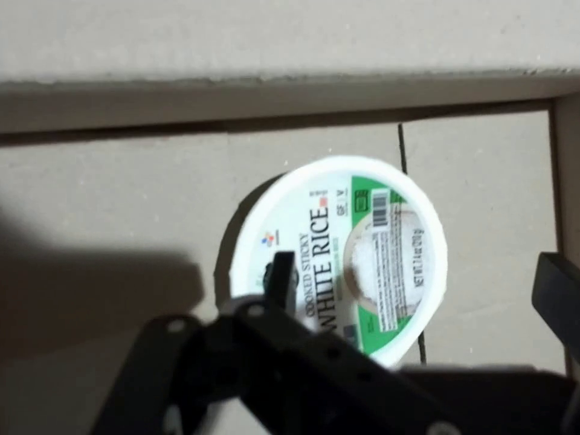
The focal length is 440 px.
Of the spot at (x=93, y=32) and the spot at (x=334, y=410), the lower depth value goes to the spot at (x=334, y=410).
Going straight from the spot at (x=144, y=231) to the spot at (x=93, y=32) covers 0.110 meters.
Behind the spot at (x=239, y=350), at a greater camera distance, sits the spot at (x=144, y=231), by 0.139 meters.
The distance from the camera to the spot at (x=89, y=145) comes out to 0.243 meters.
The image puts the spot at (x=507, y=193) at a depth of 0.320 meters.
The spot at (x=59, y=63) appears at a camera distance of 0.169 meters.
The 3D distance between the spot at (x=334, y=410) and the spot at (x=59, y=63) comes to 0.156 meters.
